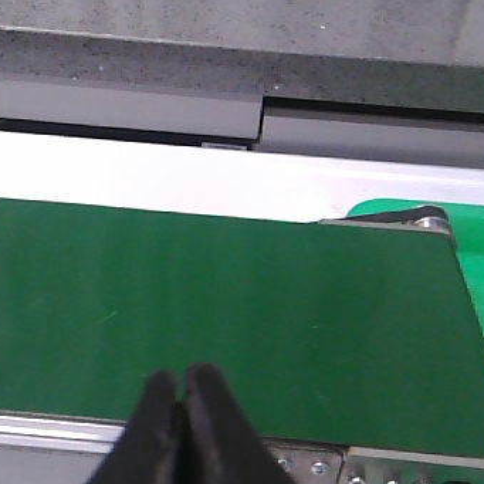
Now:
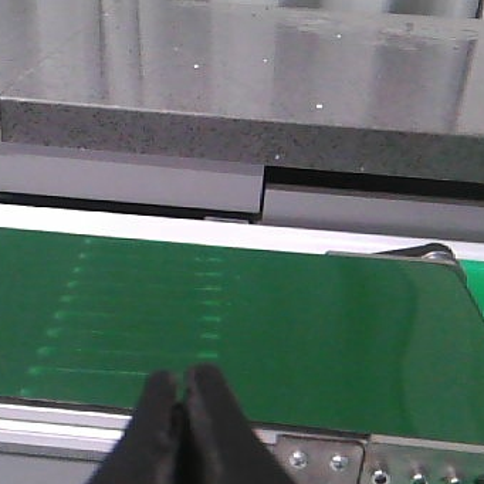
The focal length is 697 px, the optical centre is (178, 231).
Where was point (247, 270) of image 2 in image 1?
[241, 245]
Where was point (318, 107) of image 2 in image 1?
[321, 28]
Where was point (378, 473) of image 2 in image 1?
[355, 480]
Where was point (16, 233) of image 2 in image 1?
[11, 203]
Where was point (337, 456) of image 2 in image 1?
[318, 462]
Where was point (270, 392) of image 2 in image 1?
[259, 397]
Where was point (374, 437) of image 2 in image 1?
[353, 450]
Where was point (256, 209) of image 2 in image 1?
[254, 135]
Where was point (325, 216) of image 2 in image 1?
[324, 142]
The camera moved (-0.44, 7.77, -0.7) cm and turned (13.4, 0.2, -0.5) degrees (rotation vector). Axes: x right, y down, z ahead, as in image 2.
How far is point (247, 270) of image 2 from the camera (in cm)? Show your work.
Same point in image 1: (241, 245)
Lens distortion: small
With the camera's turn undone = (241, 245) rotated by (-13.4, -0.2, 0.5) degrees = (240, 412)
Parallax in y = 412 - 270 = 142 px
Pixels from centre = 412 - 231 = 181 px
Depth = (focal length × move down - pixels from centre × move ahead) / parallax = (697 × 7.77 - 181 × (-0.7)) / 142 = (5415.69 - (-126.7)) / 142 = 5542.39 / 142 = 39.0 cm
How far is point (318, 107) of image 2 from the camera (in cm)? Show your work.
Same point in image 1: (321, 28)
Lens distortion: small
With the camera's turn undone = (321, 28) rotated by (-13.4, -0.2, 0.5) degrees = (314, 198)
Parallax in y = 198 - 107 = 91 px
Pixels from centre = 198 - 231 = -33 px
Depth = (focal length × move down - pixels from centre × move ahead) / parallax = (697 × 7.77 - (-33) × (-0.7)) / 91 = (5415.69 - 23.1) / 91 = 5392.59 / 91 = 59.3 cm
